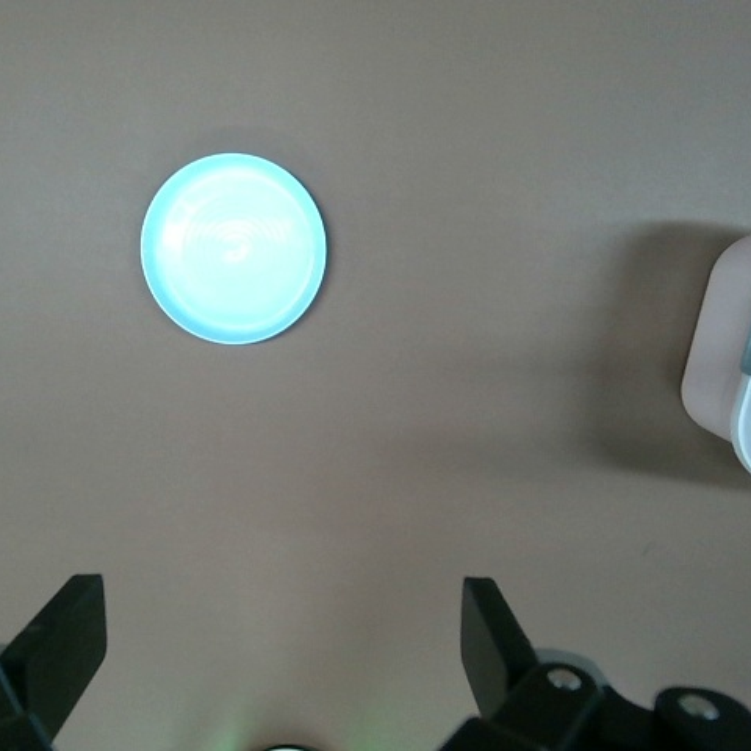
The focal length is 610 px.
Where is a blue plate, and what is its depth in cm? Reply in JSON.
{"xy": [233, 235], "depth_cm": 60.6}
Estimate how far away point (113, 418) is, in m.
0.651
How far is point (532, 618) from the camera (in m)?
0.667
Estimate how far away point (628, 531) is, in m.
0.644
